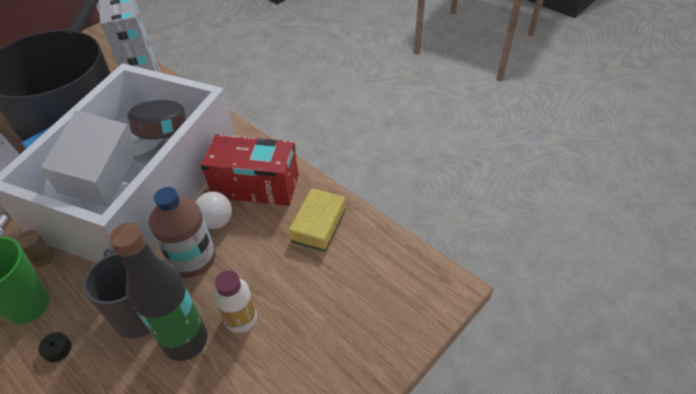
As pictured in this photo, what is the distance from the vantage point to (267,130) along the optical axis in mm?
2011

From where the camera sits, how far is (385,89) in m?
2.16

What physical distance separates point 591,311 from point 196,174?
3.867 feet

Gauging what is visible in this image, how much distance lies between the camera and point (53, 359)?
0.68 m

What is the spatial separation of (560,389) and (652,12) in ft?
6.50

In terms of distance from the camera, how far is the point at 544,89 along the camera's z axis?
2.13 meters

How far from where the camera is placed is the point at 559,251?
1.62 metres

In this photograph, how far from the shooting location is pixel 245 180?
81.4 cm

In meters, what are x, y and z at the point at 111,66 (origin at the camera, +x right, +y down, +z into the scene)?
(-0.495, -0.274, 1.108)

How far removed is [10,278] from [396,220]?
1.21m

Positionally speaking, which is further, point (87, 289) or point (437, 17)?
point (437, 17)

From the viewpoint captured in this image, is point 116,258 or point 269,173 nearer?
point 116,258

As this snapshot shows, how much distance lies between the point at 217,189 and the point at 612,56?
2047 mm

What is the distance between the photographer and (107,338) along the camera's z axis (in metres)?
0.70

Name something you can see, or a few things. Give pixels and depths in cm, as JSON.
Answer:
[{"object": "cylinder", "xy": [35, 248], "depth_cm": 75.3}]

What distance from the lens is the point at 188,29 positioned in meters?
2.49

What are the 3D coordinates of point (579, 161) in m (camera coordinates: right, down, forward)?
(0.815, -0.126, 1.867)

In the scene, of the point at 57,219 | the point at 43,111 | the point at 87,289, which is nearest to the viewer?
the point at 87,289
